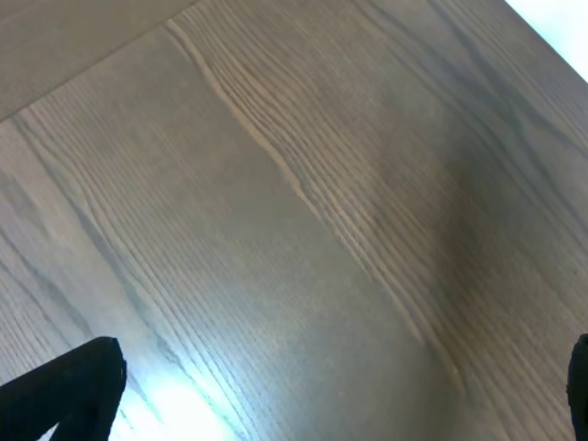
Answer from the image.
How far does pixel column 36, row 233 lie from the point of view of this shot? approx. 16.1 in
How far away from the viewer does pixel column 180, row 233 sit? approx. 16.2 in
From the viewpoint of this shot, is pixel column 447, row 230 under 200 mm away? no
